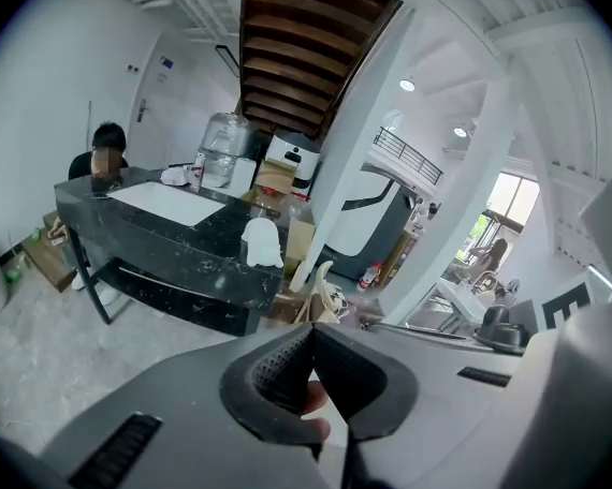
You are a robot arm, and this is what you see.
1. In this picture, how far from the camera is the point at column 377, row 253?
~1.45m
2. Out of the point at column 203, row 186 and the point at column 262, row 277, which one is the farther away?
the point at column 203, row 186
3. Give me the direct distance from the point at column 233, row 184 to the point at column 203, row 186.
~0.26m
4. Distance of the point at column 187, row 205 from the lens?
~0.53m
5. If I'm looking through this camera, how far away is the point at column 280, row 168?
~1.33m
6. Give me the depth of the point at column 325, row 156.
~1.78m
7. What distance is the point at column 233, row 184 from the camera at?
~1.28m
